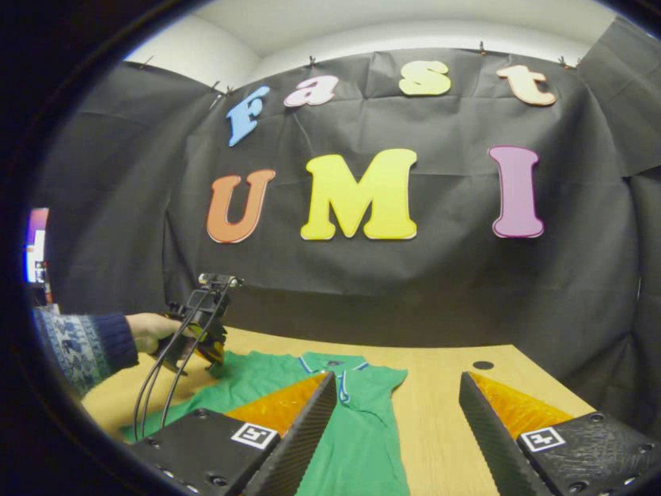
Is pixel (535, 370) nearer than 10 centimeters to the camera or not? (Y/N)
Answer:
N
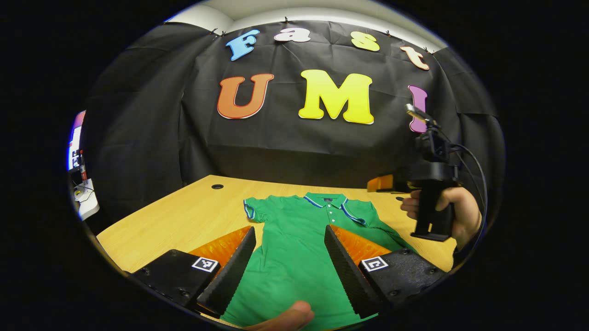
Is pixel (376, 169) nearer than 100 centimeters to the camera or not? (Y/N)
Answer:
Y
